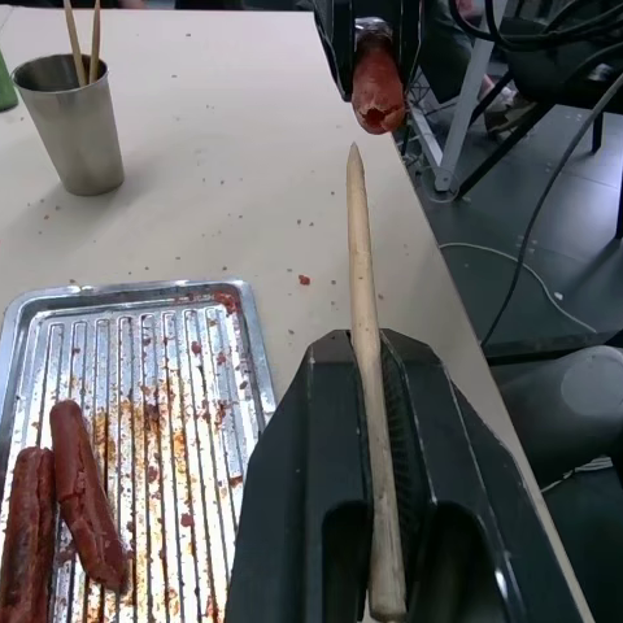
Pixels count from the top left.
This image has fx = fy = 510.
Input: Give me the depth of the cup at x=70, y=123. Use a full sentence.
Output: The distance from the camera to the cup at x=70, y=123 is 34.5 cm.
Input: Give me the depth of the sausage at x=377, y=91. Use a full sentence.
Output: The distance from the camera to the sausage at x=377, y=91 is 14.7 cm.
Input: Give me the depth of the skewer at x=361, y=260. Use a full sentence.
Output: The distance from the camera to the skewer at x=361, y=260 is 11.1 cm.
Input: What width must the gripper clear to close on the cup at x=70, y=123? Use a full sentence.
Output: In reality, the cup at x=70, y=123 is 5.5 cm wide.
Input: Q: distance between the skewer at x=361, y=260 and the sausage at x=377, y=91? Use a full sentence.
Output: As the crow flies, the skewer at x=361, y=260 to the sausage at x=377, y=91 is 6.5 cm.
